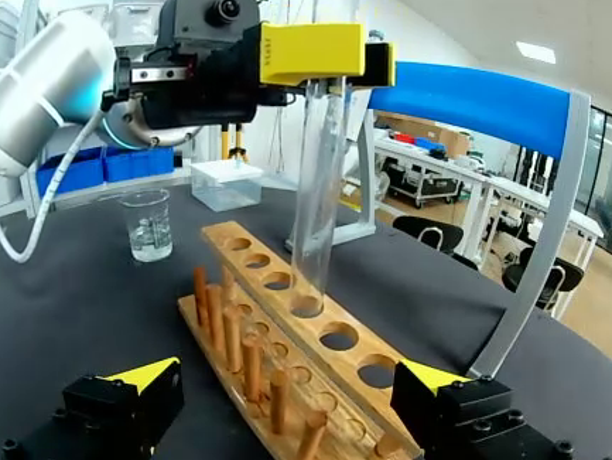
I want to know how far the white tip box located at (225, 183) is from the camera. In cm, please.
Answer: 51.1
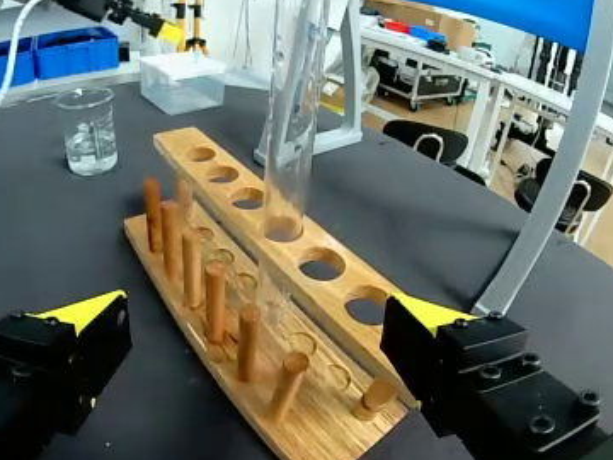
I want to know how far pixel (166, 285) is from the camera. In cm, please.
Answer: 22.6
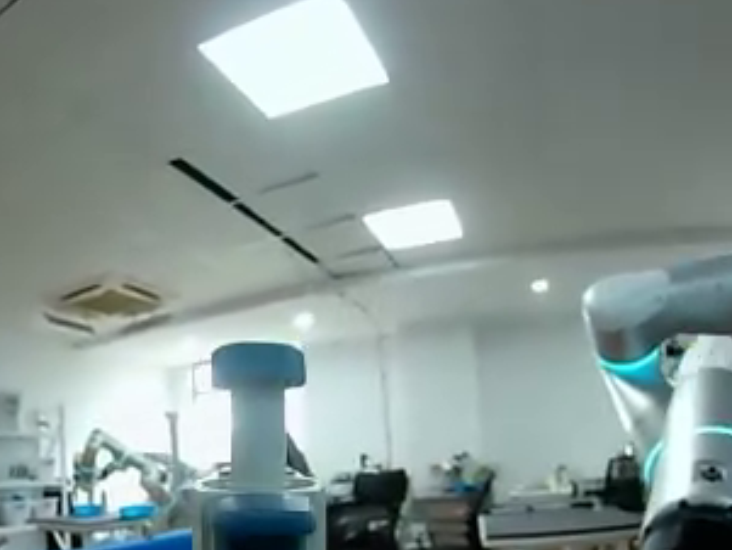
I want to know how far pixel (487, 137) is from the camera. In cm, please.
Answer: 273.4
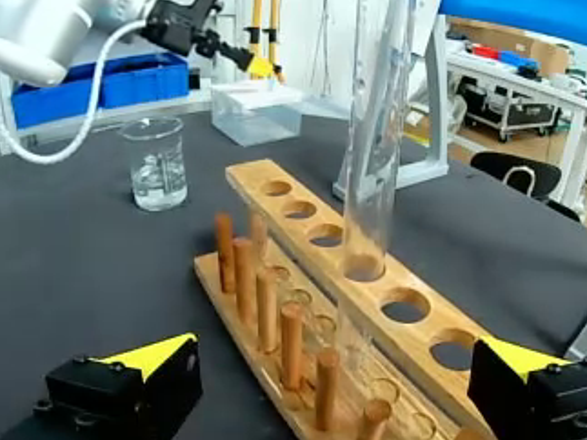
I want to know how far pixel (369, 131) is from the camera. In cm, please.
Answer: 14.0
